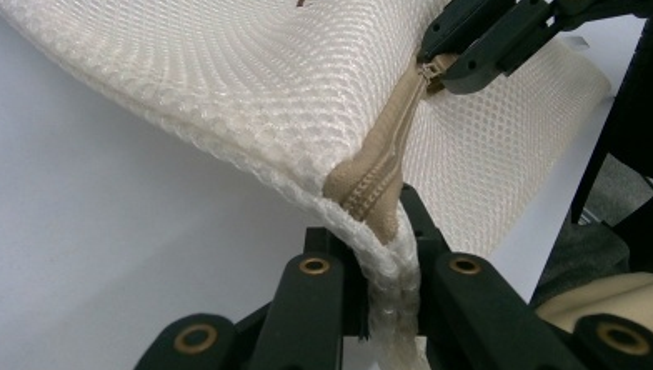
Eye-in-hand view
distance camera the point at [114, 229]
roughly 11.1 centimetres
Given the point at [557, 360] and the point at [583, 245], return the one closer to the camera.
the point at [557, 360]
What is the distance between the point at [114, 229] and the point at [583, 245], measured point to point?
roughly 29.9 centimetres
